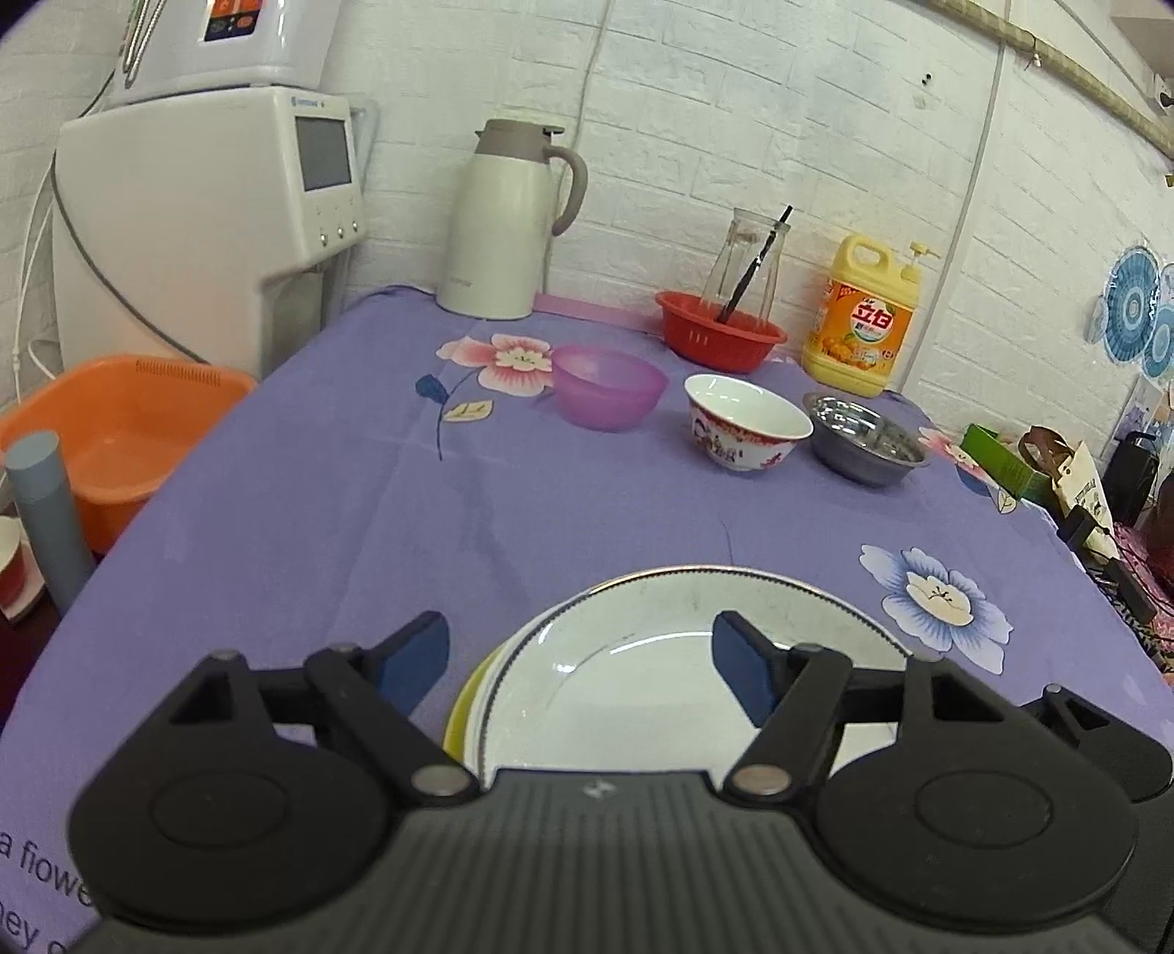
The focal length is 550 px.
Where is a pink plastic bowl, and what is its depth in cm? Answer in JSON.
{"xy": [617, 395], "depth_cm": 42.3}
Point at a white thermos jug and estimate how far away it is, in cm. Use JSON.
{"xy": [499, 230], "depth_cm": 60.0}
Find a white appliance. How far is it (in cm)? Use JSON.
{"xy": [205, 203], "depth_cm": 43.3}
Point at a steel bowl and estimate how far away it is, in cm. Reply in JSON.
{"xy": [862, 455], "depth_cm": 45.7}
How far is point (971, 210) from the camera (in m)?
0.723
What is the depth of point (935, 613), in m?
0.337
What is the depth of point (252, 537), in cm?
24.8
